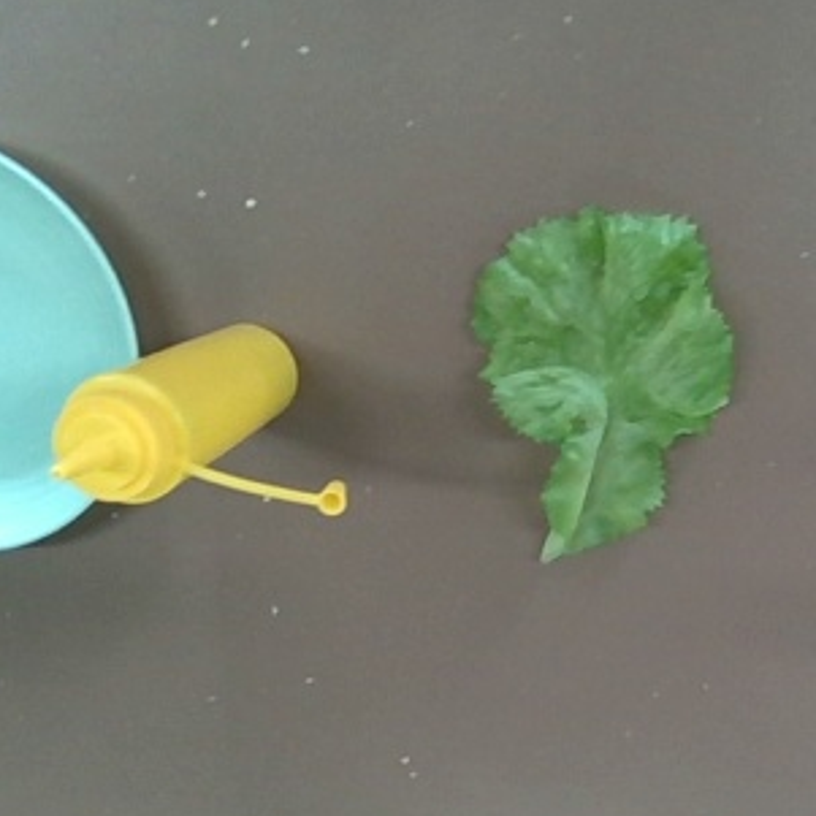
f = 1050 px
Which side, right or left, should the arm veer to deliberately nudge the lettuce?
right

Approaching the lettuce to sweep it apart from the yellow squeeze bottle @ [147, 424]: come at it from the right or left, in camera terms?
left

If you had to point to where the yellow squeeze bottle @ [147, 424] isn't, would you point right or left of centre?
right

